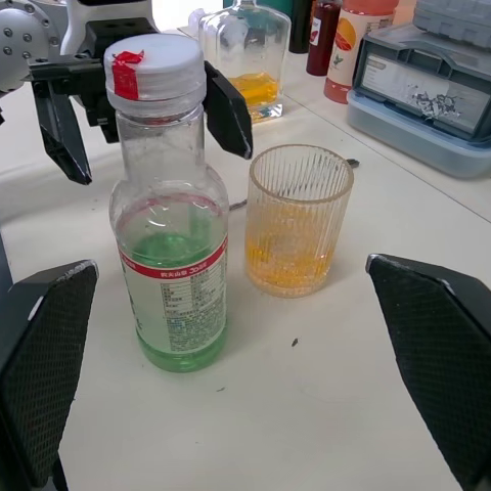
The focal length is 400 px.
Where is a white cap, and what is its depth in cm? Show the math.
Pixel: (165, 84)
Edges: (107, 79), (203, 70)
Apparent size = √((203 − 107)² + (79 − 70)²) = 96 px
Actual size ≈ 3.7 cm
Depth = focal length × actual size ÷ apparent size = 400 × 3.7 ÷ 96 = 15.4 cm
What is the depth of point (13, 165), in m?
0.447
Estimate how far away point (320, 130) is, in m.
0.485
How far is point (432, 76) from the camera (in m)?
0.401
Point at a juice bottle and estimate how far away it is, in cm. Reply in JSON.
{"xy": [362, 15], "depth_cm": 46.1}
